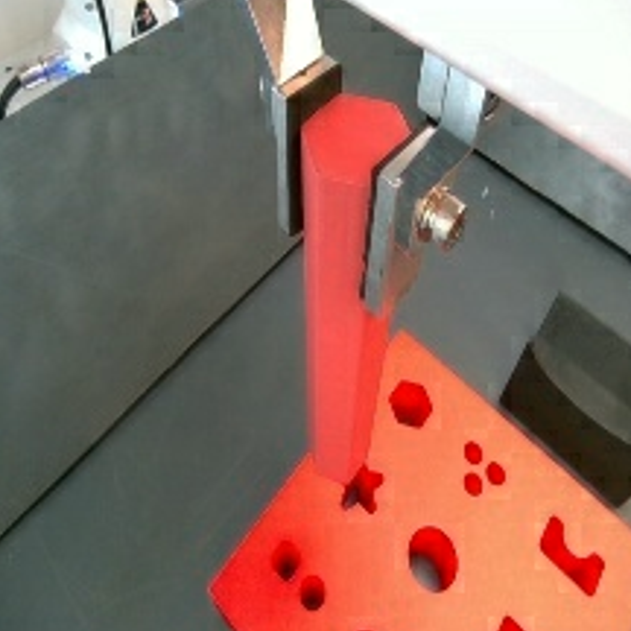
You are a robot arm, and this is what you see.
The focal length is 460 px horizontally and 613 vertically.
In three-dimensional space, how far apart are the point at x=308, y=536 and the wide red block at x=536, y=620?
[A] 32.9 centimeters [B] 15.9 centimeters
B
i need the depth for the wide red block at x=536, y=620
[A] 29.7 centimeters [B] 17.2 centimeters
A
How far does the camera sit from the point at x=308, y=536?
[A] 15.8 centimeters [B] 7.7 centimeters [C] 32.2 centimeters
C
